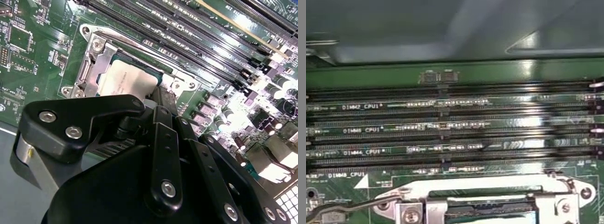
Give the depth of the socket lever at <323, 209> relative to the camera. I need it in m.
0.154
I'd like the distance from the camera to the spot at pixel <454, 190>. I need it in m.
0.166
How far off is the socket lever at <323, 209> from the spot at pixel <592, 36>? I need it in m.
0.132
Depth estimate for the spot at pixel <522, 203>, please. I need it in m.
0.168
How far is the spot at pixel <558, 93> from me, looking through this camera? I need it in m.
0.174
What is the distance between the camera and the spot at pixel <354, 127>? I need it in m.
0.160
